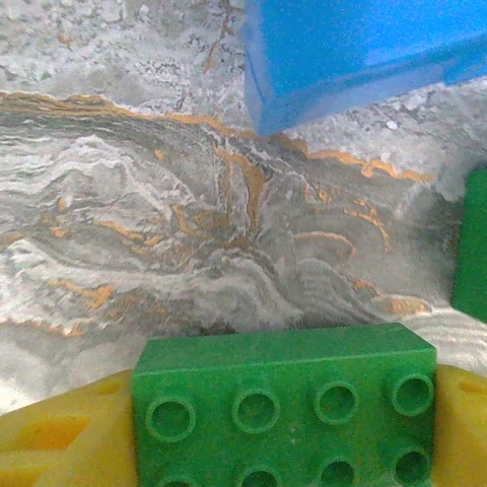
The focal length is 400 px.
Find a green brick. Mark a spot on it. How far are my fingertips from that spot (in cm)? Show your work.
Where the fingertips would meet: at (285, 394), depth ~ 9.3 cm
Green brick: at (323, 408), depth ~ 7.9 cm
Ahead = object depth - fingertip depth = 7.9 - 9.3 = -1.4 cm
Right of the fingertips ~ 0.7 cm
Down from the fingertips ~ -0.2 cm
Distance = sqrt(ahead**2 + right**2 + down**2) = sqrt((-1.4)**2 + 0.7**2 + (-0.2)**2) = 1.6 cm
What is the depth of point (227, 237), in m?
0.10
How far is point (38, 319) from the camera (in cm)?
10.2
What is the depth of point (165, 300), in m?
0.10
